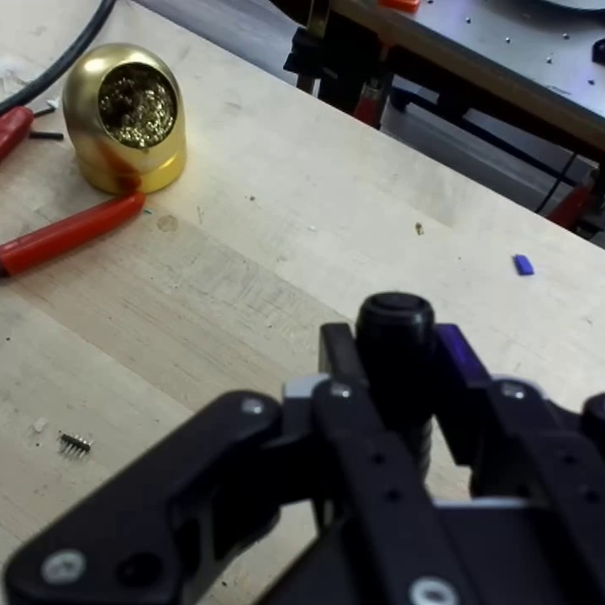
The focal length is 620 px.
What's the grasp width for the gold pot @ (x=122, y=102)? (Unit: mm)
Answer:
63
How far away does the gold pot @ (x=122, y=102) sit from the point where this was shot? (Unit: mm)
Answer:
330
